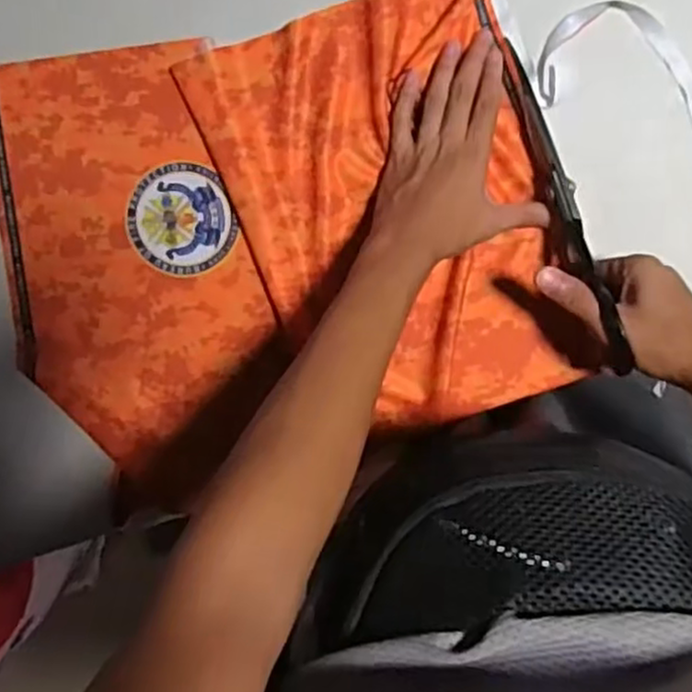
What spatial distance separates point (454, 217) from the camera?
487 mm

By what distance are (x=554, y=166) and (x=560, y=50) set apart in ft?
0.29

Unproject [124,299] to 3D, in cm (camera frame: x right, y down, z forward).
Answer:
(-17.4, -4.1, 57.0)

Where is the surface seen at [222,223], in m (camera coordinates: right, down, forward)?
(-0.096, -0.099, 0.554)

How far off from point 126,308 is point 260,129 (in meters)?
0.18

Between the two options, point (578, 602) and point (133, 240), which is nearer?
point (578, 602)

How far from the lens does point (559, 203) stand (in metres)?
0.50

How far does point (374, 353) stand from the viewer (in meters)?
0.42

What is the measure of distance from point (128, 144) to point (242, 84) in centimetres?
10.1

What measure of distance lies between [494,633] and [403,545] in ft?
0.19

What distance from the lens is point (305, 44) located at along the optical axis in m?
0.51

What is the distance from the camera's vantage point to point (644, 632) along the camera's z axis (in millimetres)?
309

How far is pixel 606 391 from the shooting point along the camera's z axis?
2.061ft

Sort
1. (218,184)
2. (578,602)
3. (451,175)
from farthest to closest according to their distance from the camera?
(218,184)
(451,175)
(578,602)

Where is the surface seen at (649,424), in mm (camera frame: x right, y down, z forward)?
(241, 56, 598)

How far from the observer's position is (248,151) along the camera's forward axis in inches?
20.93

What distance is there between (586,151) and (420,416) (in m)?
0.24

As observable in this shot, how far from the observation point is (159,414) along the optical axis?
1.912ft

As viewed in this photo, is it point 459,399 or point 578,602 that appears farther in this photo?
point 459,399

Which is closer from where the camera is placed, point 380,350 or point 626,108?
point 380,350

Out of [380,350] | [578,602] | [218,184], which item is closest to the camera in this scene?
[578,602]

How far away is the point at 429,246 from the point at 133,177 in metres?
0.24

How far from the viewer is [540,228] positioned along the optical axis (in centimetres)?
53.3
